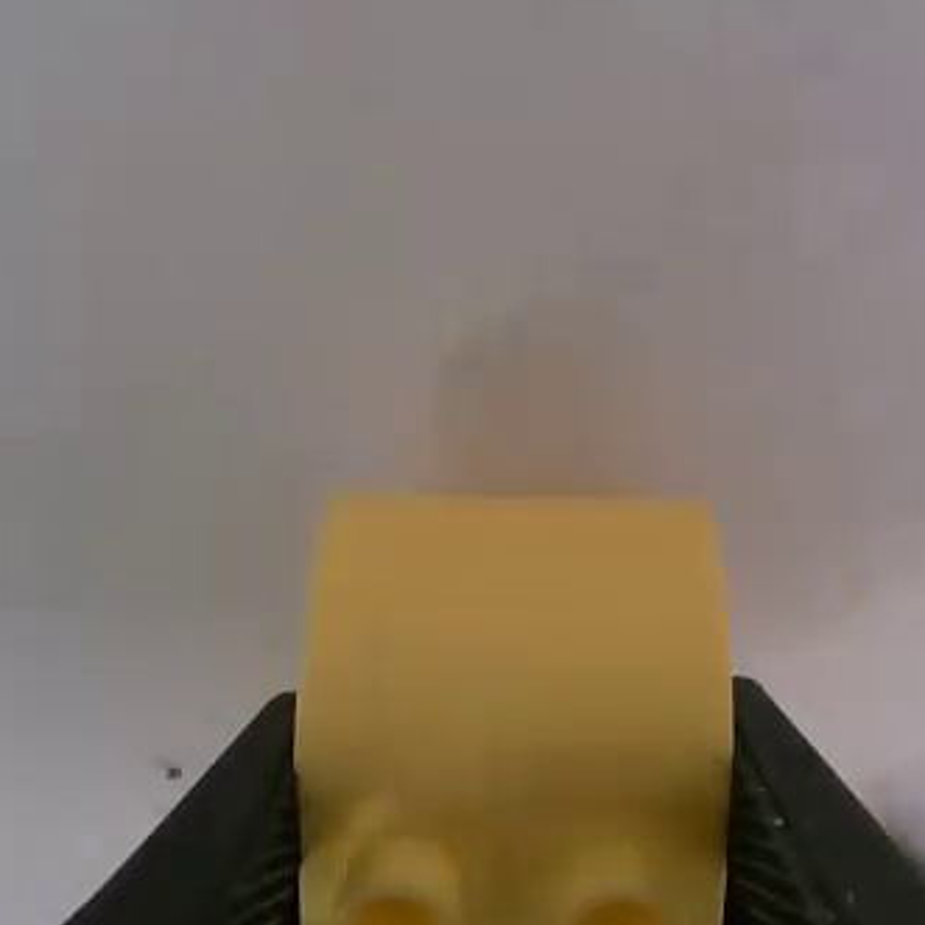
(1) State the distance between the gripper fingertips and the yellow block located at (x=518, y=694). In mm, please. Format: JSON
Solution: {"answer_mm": 17}
